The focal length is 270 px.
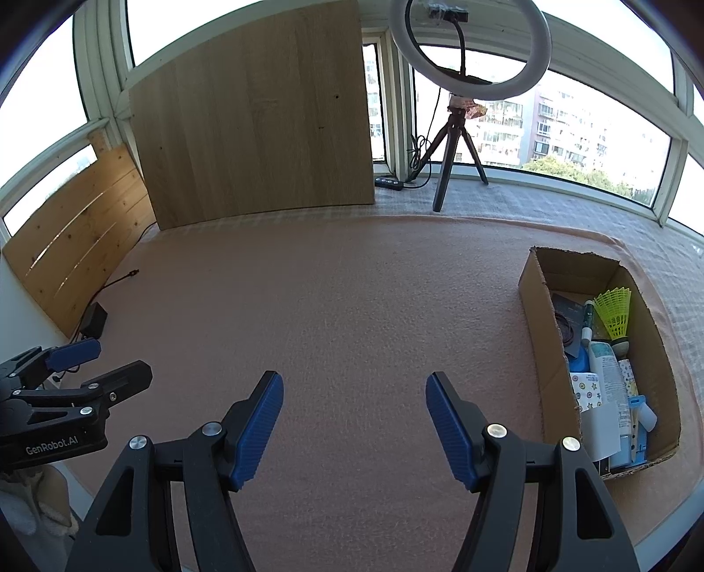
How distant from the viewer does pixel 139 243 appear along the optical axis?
0.54 metres

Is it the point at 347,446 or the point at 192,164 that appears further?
the point at 192,164

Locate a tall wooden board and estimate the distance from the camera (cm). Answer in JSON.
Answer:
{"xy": [255, 123], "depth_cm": 39.2}

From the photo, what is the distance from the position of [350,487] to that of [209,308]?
29.5 centimetres

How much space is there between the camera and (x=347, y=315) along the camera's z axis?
0.31 m

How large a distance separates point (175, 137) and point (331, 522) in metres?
0.69

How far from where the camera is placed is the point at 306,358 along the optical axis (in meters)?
0.28

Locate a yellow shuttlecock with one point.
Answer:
(614, 310)

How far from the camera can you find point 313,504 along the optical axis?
0.594ft

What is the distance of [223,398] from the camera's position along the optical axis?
25.4 cm

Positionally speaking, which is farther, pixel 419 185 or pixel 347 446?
pixel 419 185

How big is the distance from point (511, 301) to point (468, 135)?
0.33 m

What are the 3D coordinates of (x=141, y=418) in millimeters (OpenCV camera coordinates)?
(-261, 140, 238)

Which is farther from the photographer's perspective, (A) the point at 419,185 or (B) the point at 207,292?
(A) the point at 419,185

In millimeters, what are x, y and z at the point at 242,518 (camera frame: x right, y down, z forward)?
(-99, 190, 170)

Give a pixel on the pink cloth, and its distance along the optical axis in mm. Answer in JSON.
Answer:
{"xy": [352, 286], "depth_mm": 340}

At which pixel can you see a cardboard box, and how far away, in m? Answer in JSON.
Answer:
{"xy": [533, 308], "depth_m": 0.251}

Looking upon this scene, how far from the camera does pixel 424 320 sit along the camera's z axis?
0.29 meters

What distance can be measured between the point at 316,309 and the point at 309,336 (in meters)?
0.04

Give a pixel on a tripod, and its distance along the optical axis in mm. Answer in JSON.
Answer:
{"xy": [455, 127], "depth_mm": 379}

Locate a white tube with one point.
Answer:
(610, 374)

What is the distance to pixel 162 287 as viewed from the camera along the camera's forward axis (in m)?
0.40

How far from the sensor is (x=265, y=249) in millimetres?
420
